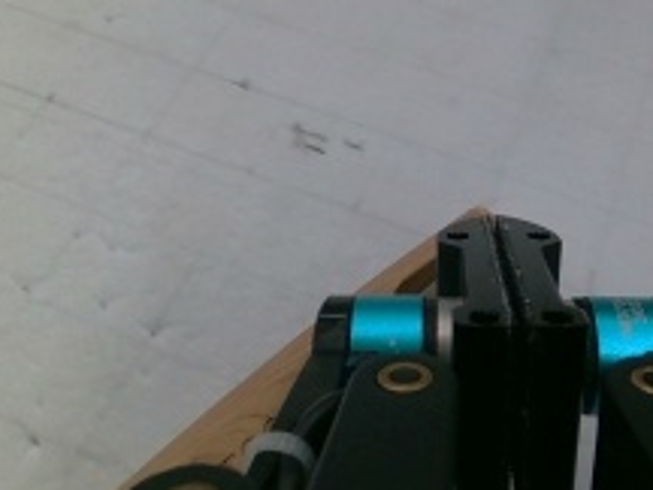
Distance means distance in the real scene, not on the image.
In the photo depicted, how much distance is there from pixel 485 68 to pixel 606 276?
57 millimetres

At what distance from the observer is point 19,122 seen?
0.149 meters

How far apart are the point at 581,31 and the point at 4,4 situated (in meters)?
0.136

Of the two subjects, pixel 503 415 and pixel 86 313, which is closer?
pixel 503 415

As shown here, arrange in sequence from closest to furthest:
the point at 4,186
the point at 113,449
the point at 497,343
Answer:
the point at 497,343 → the point at 113,449 → the point at 4,186

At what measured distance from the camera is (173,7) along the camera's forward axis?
16.2 centimetres

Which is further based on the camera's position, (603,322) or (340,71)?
(340,71)

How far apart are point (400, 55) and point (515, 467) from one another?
0.338 ft

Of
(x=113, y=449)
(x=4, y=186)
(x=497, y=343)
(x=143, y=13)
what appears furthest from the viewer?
(x=143, y=13)

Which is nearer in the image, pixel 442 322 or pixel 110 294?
pixel 442 322

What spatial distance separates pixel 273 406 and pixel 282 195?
4.7 cm

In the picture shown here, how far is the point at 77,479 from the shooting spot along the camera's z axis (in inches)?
4.47

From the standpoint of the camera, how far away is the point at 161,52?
0.155m

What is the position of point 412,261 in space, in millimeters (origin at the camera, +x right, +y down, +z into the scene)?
(16, 3, 122)

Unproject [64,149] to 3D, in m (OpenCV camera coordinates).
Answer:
(-0.053, -0.020, 0.145)

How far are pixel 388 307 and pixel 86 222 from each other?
0.260ft

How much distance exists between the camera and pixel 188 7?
16.2 centimetres

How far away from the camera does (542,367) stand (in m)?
0.070

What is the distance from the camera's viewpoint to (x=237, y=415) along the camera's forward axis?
10.7 cm

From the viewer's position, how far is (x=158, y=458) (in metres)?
0.113

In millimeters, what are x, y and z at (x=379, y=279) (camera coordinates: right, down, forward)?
(10, 6, 122)

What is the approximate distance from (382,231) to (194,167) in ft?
0.135

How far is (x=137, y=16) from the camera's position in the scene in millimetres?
161
